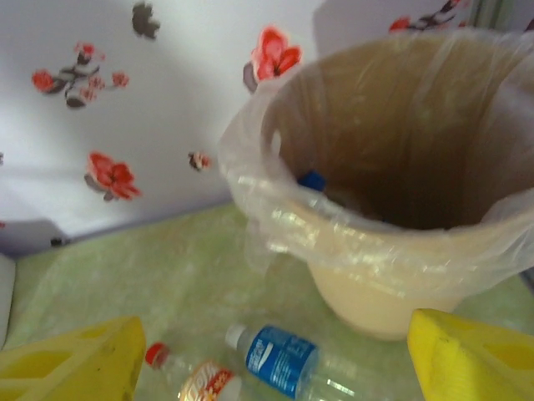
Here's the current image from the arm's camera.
Question: Point to the blue-labelled bottle, then give the depth in m. Write None for anything that's not in the picture.
Answer: 279,357, 0.373 meters

